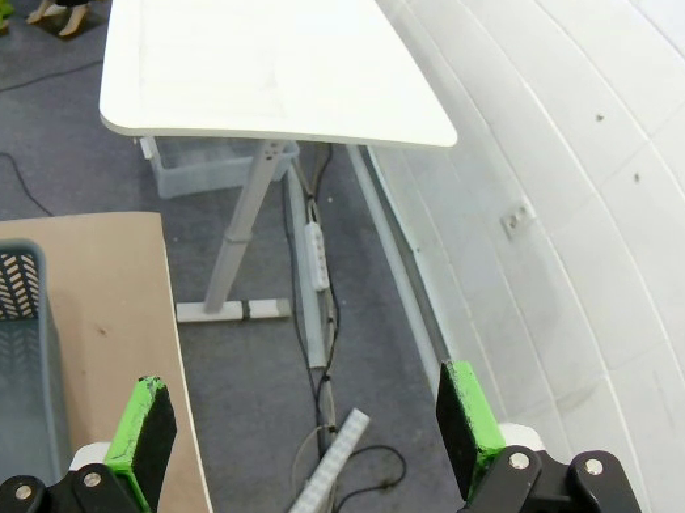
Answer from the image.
Relative to the camera, the spot at (291, 177) sits at a depth of 1.82 m.
For the spot at (493, 296) versus the spot at (384, 291), closer to the camera is the spot at (493, 296).
The spot at (626, 84) lies at roughly 0.94 m from the camera.
In this image, the depth of the spot at (624, 282) is roughly 1.01 m.
The estimated depth of the spot at (607, 156) from the camera is 1.03 m.
